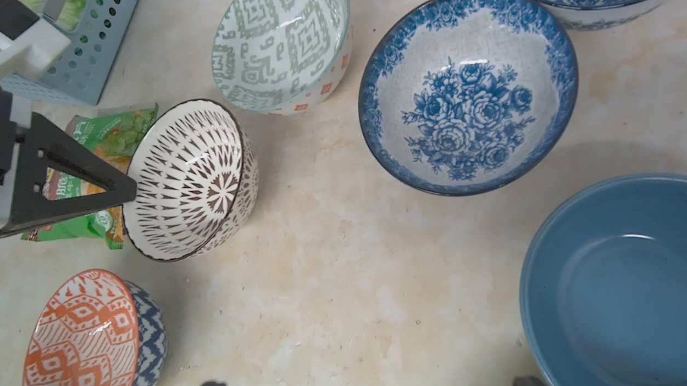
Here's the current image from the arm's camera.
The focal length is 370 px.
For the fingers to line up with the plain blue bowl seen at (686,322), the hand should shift 0.16 metres to the right.
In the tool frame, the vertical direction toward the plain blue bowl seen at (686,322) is down.
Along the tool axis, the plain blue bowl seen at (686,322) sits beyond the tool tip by 0.07 metres.
